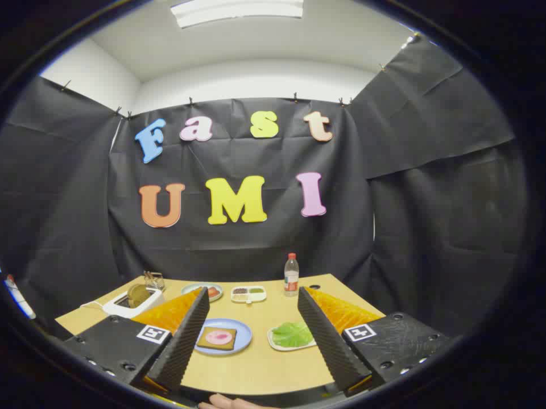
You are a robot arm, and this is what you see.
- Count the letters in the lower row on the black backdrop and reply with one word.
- Three
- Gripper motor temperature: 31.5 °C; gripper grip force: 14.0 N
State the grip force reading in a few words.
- 14.0 N
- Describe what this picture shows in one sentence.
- A gripper's two jaws reach toward a wooden table holding plates of food, a toaster and a bottle, with colourful letters hung on black cloth behind.
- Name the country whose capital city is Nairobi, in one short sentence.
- Nairobi is the capital of Kenya.
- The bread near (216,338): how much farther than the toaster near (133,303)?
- 78 mm
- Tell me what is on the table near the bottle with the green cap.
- The bottle's cap is red, not green, and a small white dish with sections sits near it.
